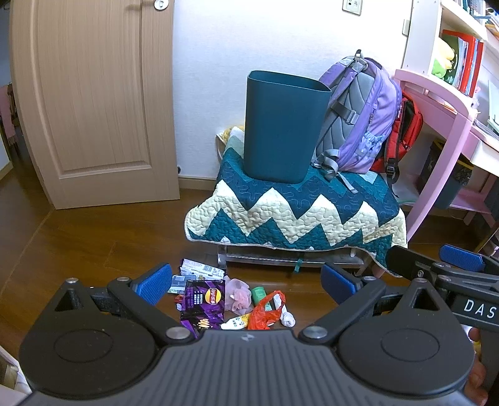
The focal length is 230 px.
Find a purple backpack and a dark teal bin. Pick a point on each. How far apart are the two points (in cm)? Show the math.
Purple backpack: at (364, 103), depth ≈ 60.3 cm
Dark teal bin: at (286, 107), depth ≈ 52.8 cm
Gap in the image plane ≈ 27.7 cm
Depth gap = 60.3 − 52.8 = 7.5 cm
Straight-line distance = √(gap in the image plane² + depth gap²) = √(27.7² + 7.5²) = 28.7 cm
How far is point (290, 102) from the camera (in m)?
0.515
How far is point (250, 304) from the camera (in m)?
0.776
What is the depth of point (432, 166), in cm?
87.2
